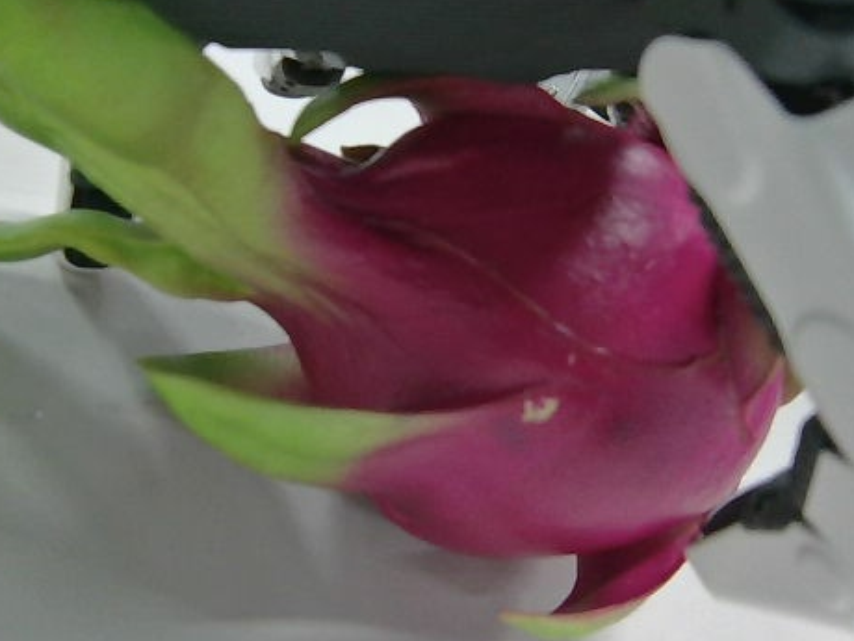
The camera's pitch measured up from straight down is 65°.
